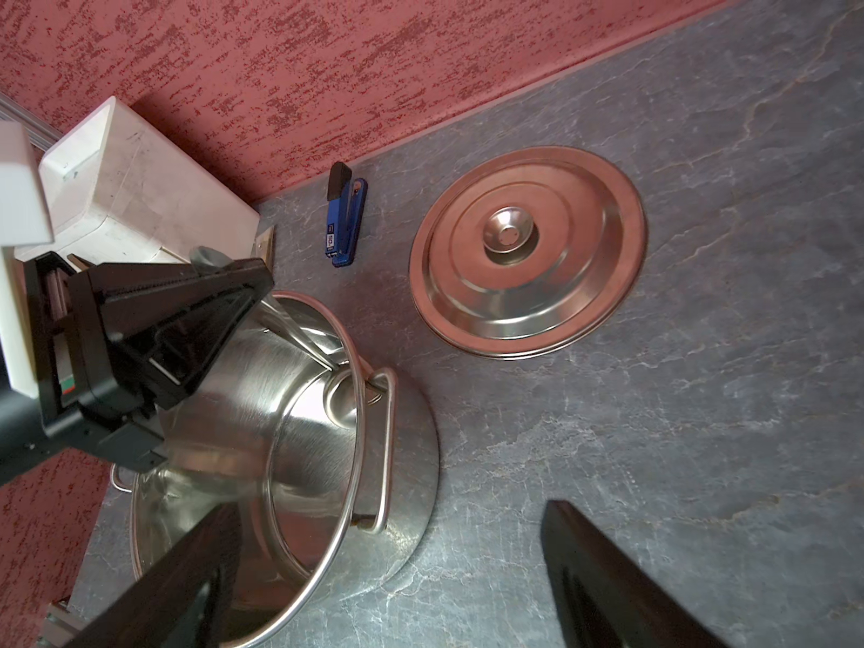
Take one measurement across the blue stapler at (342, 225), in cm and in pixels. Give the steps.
Real span ≈ 15.1 cm
Edges: (337, 267), (350, 169)
Span in pixels = √((350 − 337)² + (267 − 169)²) = 99 px
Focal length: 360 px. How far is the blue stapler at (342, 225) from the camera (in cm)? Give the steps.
Depth = focal length × real span ÷ span in pixels = 360 × 15.1 ÷ 99 = 54.9 cm
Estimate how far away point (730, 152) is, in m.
0.353
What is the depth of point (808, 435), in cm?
26.0
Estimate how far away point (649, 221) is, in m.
0.367
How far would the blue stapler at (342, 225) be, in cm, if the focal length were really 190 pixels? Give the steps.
Depth = focal length × real span ÷ span in pixels = 190 × 15.1 ÷ 99 = 29.0 cm
